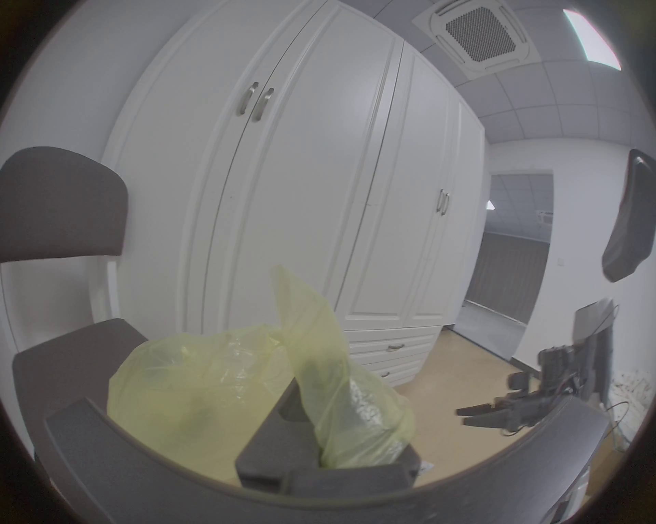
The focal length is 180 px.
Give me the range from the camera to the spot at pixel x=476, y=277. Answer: I'd estimate 4.796 metres.
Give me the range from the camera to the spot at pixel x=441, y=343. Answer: I'd estimate 1.657 metres.
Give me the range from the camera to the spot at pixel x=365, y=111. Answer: I'd estimate 0.458 metres.
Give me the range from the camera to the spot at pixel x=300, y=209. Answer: I'd estimate 0.461 metres.
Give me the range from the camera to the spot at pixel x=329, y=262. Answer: I'd estimate 0.531 metres.
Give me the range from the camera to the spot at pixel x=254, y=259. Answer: I'd estimate 0.443 metres.
